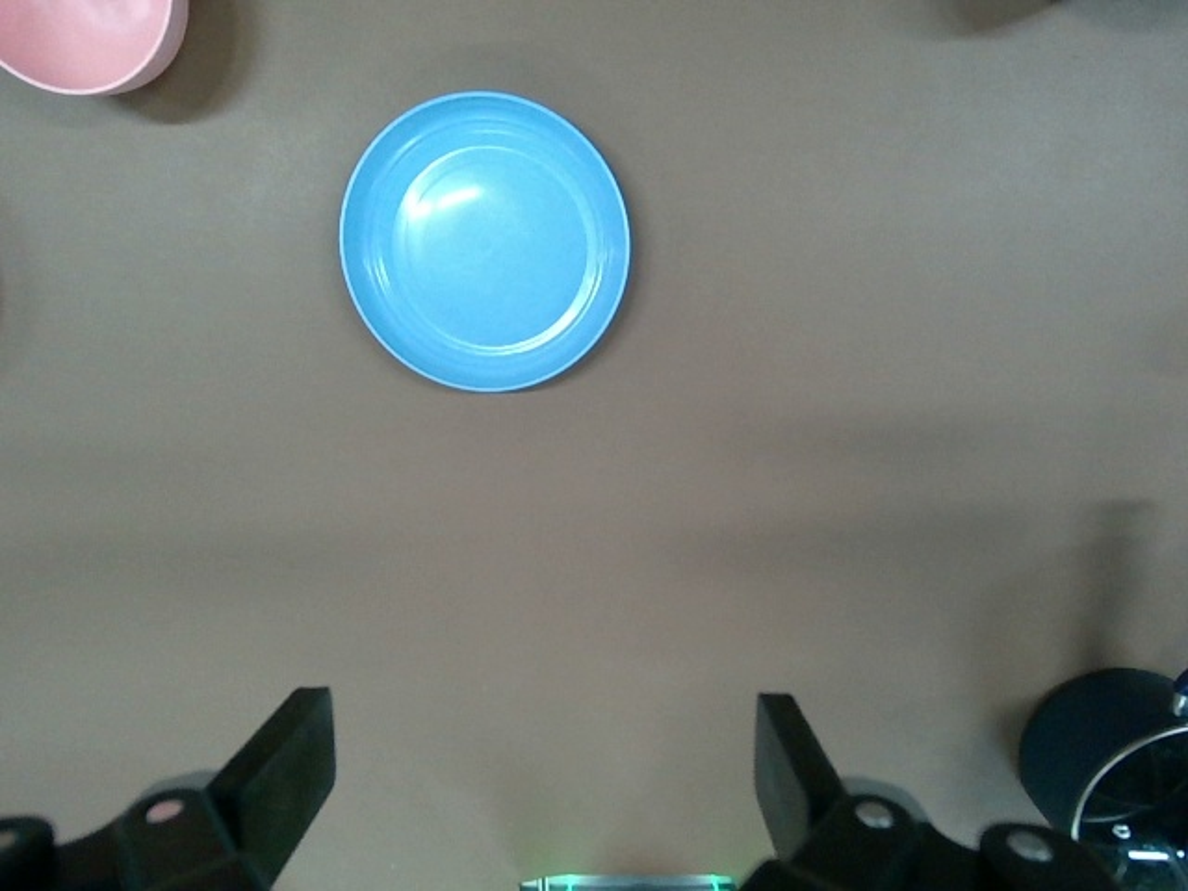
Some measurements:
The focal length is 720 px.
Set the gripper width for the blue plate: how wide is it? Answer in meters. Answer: It's about 0.200 metres across.
